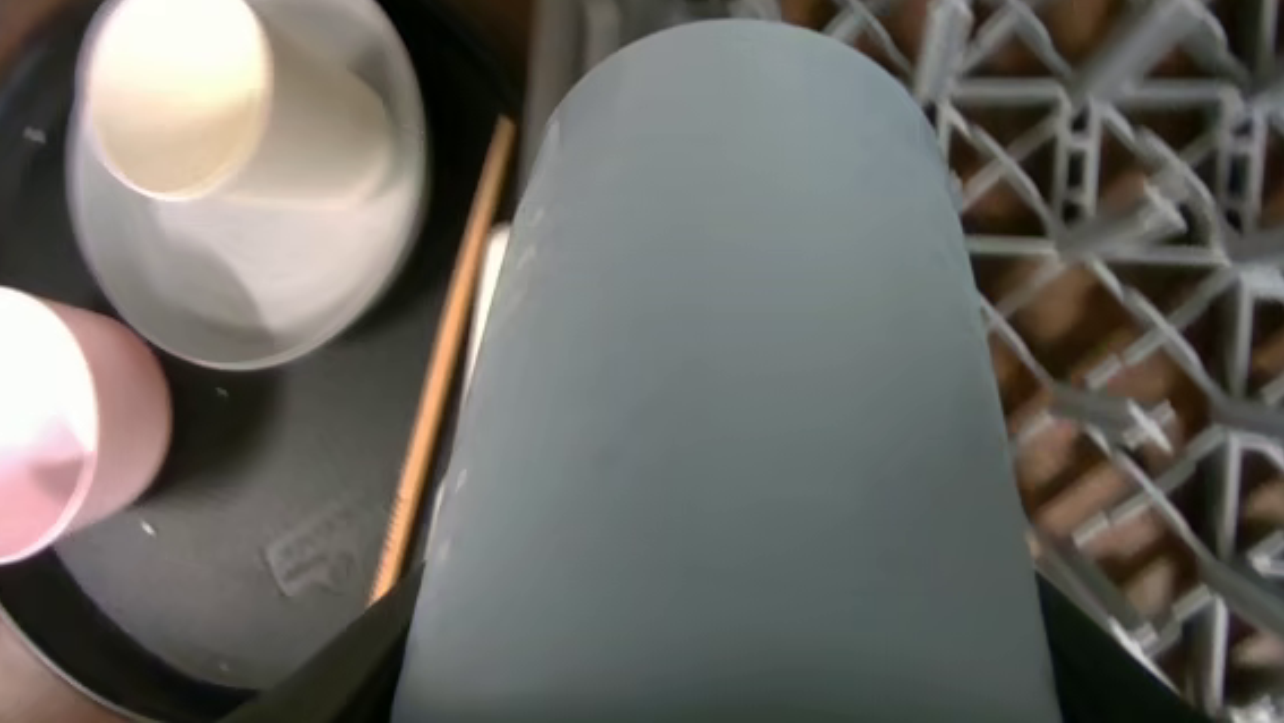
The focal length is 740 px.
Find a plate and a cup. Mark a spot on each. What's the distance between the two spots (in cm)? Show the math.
Plate: pixel (238, 279), depth ~ 34.4 cm
Cup: pixel (103, 418), depth ~ 30.6 cm
Difference in the image plane ~ 6.9 cm
Depth difference = 34.4 - 30.6 = 3.8 cm
Straight-line distance = sqrt(difference in the image plane**2 + depth difference**2) = sqrt(6.9**2 + 3.8**2) = 7.9 cm
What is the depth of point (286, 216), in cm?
33.9
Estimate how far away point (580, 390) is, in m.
0.07
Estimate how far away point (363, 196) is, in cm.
32.6
